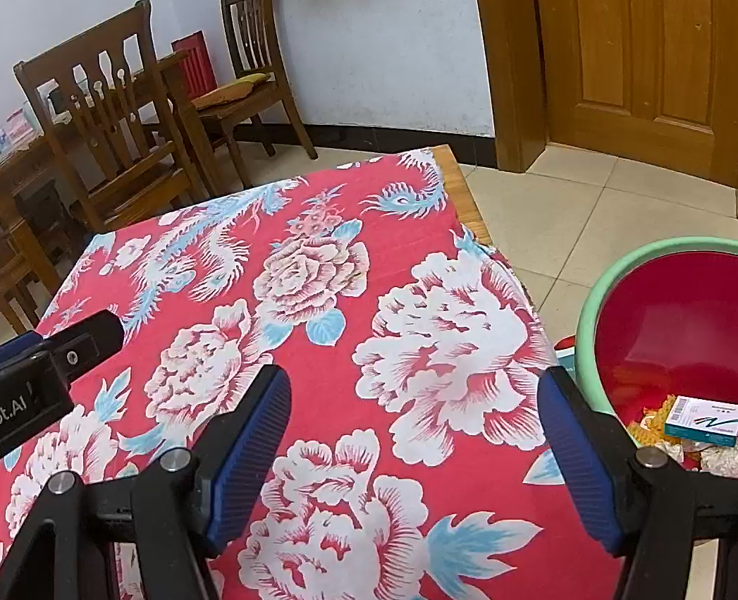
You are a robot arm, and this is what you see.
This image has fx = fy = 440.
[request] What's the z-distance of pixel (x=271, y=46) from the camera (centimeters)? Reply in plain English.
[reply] Along the camera's viewing axis, pixel (x=271, y=46) is 160.4 centimeters out.
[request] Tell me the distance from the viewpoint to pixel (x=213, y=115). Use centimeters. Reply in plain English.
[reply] The range from the camera to pixel (x=213, y=115) is 155.5 centimeters.
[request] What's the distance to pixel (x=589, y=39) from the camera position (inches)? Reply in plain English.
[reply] Relative to the camera, pixel (x=589, y=39) sits at a depth of 45.3 inches.
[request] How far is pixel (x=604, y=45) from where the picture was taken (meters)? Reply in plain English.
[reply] The camera sees pixel (x=604, y=45) at a depth of 1.129 meters.
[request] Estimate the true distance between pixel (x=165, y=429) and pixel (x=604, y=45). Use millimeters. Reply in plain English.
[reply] Pixel (x=165, y=429) and pixel (x=604, y=45) sit about 1584 millimeters from each other.
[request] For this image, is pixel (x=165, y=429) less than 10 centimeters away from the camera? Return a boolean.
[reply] false
